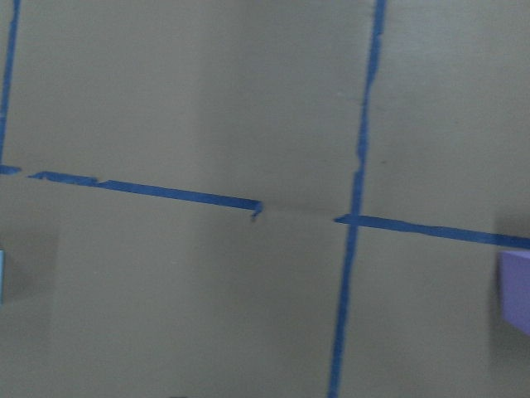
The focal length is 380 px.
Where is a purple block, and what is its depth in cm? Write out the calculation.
Position in the image: (514, 261)
Edge pixels: (515, 251), (515, 326)
Size in pixels = 326 − 251 = 75 px
Actual size ≈ 6.3 cm
Depth = focal length × actual size ÷ size in pixels = 380 × 6.3 ÷ 75 = 31.9 cm
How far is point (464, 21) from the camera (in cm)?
35.2
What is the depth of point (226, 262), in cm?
38.0
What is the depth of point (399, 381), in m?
0.35
